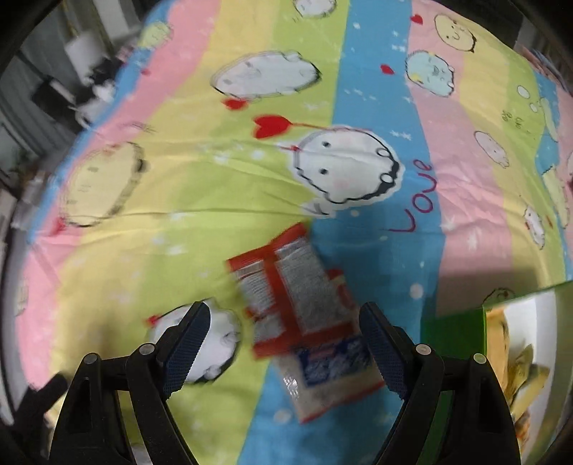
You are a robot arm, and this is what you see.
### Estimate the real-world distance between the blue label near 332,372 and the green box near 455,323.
11.2 cm.

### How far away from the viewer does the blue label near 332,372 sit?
12.1 cm.

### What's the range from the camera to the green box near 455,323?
13.3 cm.

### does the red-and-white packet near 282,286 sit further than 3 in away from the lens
Yes.

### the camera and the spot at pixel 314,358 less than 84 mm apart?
No.

